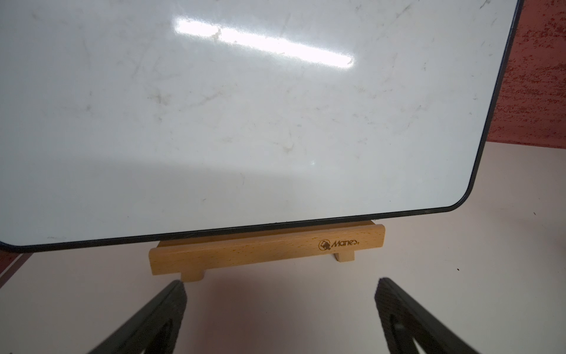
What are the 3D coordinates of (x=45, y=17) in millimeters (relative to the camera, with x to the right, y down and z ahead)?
(-136, -86, 115)

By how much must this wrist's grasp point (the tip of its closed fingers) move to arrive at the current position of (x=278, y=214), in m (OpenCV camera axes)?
(-0.002, -0.019, 0.079)

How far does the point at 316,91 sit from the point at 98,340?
0.244 metres

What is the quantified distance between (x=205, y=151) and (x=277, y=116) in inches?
2.35

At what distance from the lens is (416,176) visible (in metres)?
0.190

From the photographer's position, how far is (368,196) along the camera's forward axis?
0.186 meters

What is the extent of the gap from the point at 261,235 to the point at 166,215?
3.03 inches

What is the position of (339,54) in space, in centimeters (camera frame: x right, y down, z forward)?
(4.4, -8.5, 14.8)

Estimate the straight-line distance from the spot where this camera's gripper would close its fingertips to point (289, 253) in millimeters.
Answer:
70

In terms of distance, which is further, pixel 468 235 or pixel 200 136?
pixel 468 235

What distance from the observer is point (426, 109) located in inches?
6.83

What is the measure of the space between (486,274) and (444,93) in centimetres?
19.4

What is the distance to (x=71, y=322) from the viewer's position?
0.518ft

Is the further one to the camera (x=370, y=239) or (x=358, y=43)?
(x=370, y=239)

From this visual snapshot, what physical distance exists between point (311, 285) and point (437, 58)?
217mm

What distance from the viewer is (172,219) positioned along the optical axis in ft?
0.519

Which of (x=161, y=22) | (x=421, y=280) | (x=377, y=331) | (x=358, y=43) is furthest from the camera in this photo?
(x=421, y=280)

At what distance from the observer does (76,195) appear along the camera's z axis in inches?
5.57

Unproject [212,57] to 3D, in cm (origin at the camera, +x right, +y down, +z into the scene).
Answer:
(-4.7, -7.5, 13.4)

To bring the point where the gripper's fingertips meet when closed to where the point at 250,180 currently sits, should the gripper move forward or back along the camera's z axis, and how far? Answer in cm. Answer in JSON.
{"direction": "forward", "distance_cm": 6.6}

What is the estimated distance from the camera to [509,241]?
0.826 feet

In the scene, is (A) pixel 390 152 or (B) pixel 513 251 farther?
(B) pixel 513 251

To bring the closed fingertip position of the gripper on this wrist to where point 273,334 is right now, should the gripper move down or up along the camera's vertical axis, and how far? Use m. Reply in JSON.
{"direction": "down", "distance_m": 0.073}

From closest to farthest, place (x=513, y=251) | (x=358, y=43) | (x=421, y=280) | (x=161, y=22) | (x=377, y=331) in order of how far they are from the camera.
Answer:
(x=161, y=22) → (x=358, y=43) → (x=377, y=331) → (x=421, y=280) → (x=513, y=251)

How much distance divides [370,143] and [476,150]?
0.118 metres

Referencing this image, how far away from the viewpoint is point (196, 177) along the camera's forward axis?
0.153 m

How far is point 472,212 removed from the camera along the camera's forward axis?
28.1 centimetres
